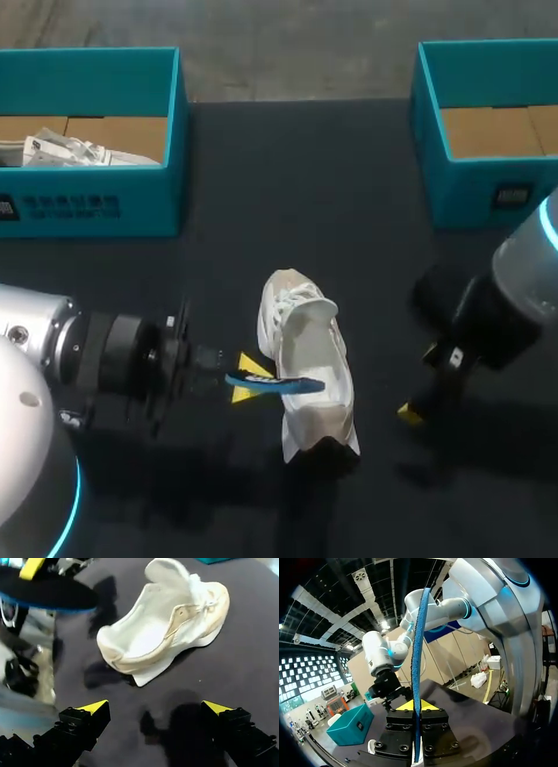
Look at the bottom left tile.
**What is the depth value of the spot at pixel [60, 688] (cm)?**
31.7 centimetres

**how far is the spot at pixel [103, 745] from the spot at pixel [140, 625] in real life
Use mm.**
259 millimetres

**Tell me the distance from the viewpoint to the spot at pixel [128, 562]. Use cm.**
44.7 centimetres

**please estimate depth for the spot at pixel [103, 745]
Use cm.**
22.6 centimetres

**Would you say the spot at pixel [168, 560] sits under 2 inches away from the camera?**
No

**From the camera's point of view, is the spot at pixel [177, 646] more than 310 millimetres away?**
No

